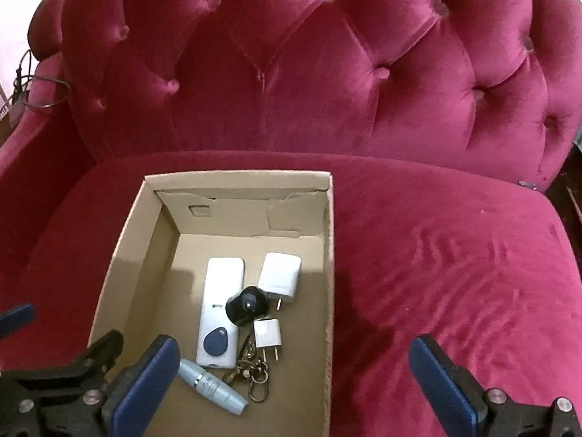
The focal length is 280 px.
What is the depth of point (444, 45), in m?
0.289
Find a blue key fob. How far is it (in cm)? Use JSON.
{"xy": [216, 340], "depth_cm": 28.5}
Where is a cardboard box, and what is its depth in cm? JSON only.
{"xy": [329, 286], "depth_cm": 21.6}
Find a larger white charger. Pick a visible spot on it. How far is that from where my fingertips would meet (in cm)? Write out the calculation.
Where the fingertips would meet: at (298, 332), depth ~ 12.9 cm
Larger white charger: at (281, 276), depth ~ 31.2 cm
Ahead = object depth - fingertip depth = 31.2 - 12.9 = 18.3 cm
Right of the fingertips ~ -1.8 cm
Down from the fingertips ~ -1.3 cm
Total distance = sqrt(ahead**2 + right**2 + down**2) = sqrt(18.3**2 + (-1.8)**2 + (-1.3)**2) = 18.4 cm
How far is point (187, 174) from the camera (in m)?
0.279
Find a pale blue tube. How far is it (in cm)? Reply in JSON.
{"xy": [212, 386], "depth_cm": 25.7}
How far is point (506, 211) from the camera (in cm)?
38.1
